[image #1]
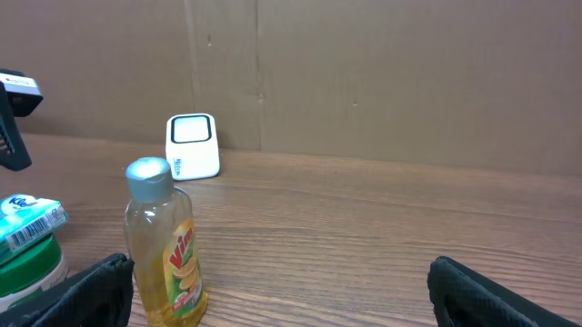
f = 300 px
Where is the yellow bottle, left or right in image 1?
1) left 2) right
1
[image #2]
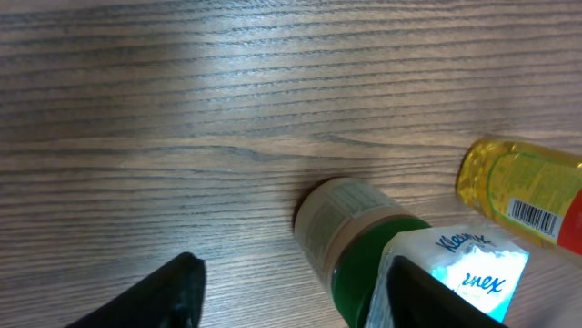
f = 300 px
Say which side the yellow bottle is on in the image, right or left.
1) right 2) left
1
